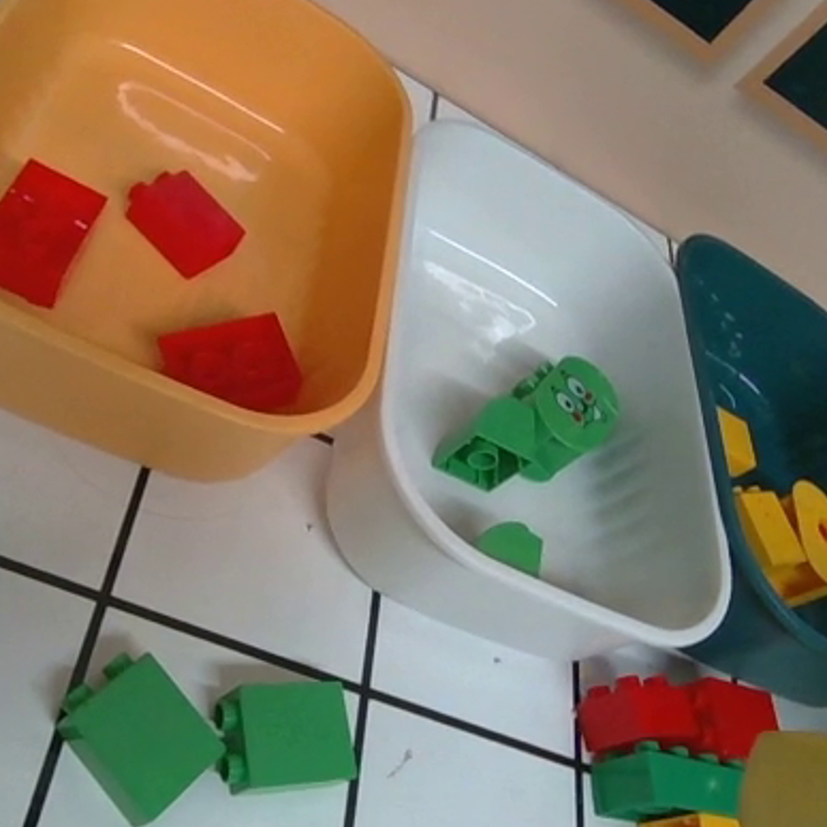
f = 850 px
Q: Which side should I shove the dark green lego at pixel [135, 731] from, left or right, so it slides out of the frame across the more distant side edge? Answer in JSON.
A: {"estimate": "left"}
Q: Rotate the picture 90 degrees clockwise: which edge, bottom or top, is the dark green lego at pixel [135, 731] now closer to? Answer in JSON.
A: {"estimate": "top"}
